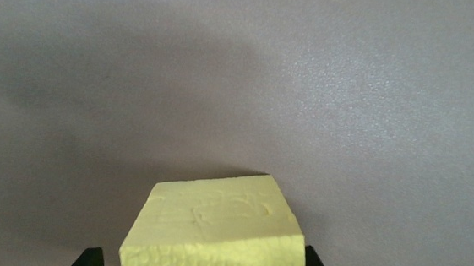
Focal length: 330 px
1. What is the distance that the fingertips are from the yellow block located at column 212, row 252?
Around 66 millimeters to the yellow block located at column 212, row 252.
